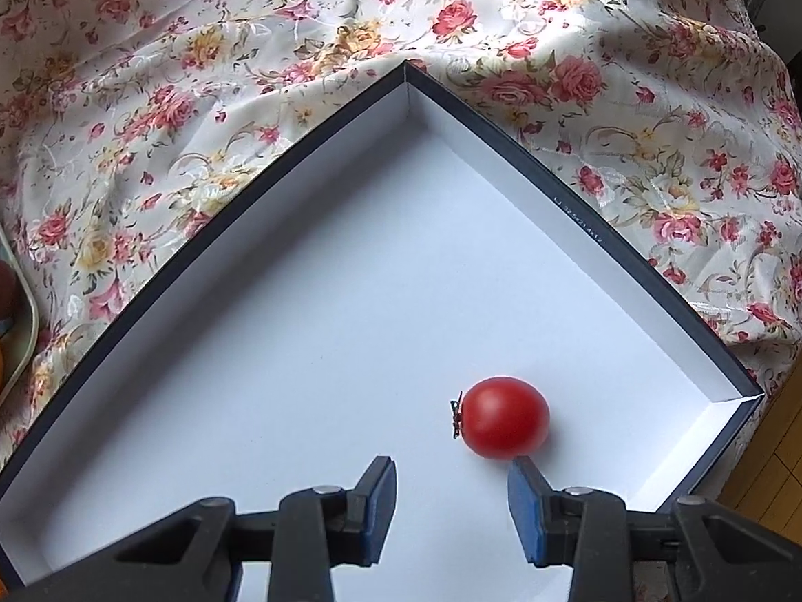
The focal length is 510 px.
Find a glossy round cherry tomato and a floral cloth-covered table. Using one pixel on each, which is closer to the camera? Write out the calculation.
Glossy round cherry tomato: pixel (504, 418), depth ≈ 19.5 cm
Floral cloth-covered table: pixel (233, 29), depth ≈ 25.2 cm
Comparison: 19.5 < 25.2
Closer to the camera: glossy round cherry tomato
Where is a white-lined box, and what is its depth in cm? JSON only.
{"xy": [330, 298], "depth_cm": 23.0}
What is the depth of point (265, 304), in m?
0.23
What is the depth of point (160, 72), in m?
0.26
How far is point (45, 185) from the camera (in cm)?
24.6
